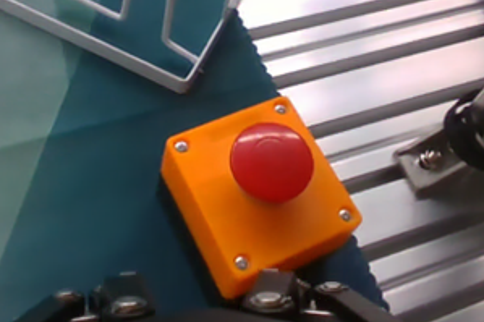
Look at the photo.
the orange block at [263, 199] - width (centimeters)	7.6
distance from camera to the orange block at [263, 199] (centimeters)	33.2
